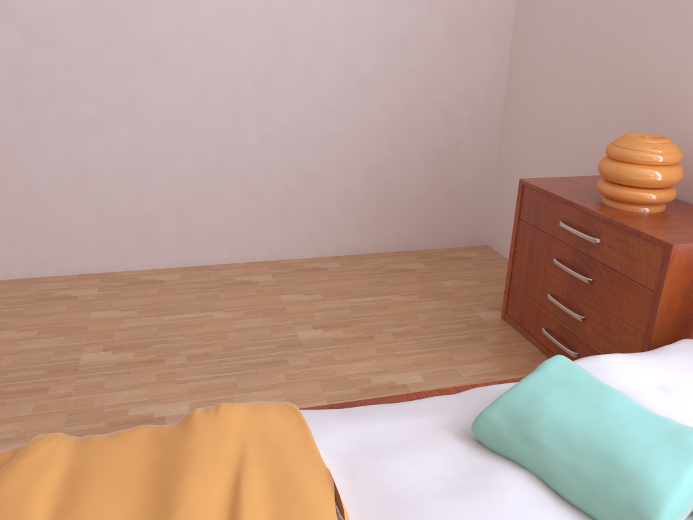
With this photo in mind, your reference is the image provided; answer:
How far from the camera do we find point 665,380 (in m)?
1.45

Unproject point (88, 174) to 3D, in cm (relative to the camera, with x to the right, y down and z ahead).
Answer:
(-120, -40, 279)

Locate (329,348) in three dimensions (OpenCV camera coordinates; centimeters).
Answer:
(-7, 34, 233)

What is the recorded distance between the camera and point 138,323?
2.48 metres

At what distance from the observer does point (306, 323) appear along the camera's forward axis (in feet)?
8.29

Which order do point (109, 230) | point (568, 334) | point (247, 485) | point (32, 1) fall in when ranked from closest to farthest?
point (247, 485) < point (568, 334) < point (32, 1) < point (109, 230)

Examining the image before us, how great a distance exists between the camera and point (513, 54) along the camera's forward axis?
312 cm

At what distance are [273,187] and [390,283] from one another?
773 mm

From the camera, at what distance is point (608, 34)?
2452mm

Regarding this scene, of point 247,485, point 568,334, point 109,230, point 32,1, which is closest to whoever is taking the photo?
point 247,485

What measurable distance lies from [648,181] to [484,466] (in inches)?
46.7

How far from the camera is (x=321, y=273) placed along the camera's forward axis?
305cm

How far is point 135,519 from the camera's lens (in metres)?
1.08

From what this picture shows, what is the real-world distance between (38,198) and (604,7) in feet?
8.56

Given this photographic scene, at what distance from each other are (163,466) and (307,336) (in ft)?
4.06

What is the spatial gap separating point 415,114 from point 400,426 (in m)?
2.12

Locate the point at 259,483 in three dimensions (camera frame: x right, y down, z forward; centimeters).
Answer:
(-17, 43, 115)

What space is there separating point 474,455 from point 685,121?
1539mm

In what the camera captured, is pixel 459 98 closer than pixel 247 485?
No

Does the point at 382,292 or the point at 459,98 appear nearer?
the point at 382,292

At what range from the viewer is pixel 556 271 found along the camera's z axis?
223 centimetres

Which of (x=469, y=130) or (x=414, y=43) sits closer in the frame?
(x=414, y=43)

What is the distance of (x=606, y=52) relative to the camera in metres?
2.47
